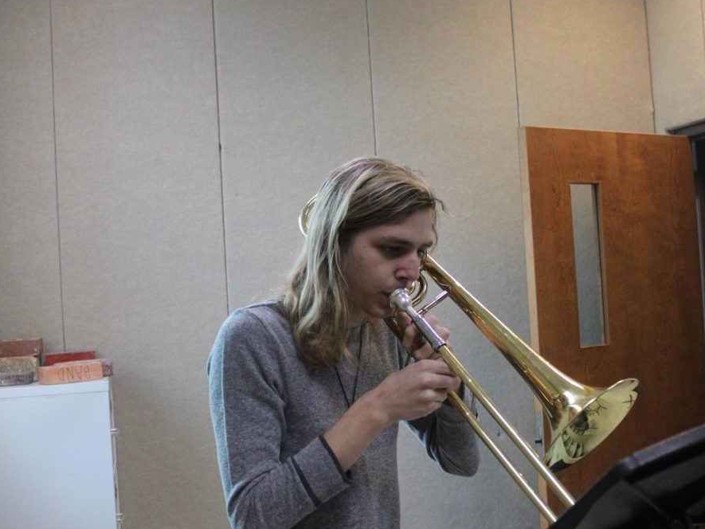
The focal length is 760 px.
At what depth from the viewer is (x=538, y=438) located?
119 inches

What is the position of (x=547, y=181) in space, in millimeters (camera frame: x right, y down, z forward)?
(746, -318, 2939)

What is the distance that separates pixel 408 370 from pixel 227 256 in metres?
1.79

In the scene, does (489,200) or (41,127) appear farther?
(489,200)

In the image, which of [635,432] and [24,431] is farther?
[635,432]

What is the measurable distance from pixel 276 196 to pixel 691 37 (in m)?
1.94

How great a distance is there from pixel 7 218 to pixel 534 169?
75.8 inches

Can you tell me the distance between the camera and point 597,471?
2948 mm

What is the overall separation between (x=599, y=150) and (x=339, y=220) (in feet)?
7.24

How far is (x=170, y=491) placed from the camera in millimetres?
2692

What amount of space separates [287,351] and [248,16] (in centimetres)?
211

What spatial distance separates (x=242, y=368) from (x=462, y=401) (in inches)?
15.4

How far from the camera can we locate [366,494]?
1.17 meters

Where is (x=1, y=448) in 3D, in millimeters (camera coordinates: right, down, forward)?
(-1010, 528, 2126)

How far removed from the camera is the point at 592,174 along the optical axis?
3.09 m

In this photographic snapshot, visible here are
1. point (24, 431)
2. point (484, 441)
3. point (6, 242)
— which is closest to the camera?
point (484, 441)

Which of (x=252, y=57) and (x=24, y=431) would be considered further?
(x=252, y=57)

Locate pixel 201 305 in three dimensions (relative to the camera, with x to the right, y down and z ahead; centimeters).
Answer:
(-56, 15, 279)

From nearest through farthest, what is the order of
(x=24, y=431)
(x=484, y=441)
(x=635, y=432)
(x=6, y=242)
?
(x=484, y=441)
(x=24, y=431)
(x=6, y=242)
(x=635, y=432)

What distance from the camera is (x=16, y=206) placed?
8.51 ft

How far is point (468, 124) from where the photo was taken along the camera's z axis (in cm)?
327

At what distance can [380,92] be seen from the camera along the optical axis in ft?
10.3

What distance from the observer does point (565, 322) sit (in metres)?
2.95
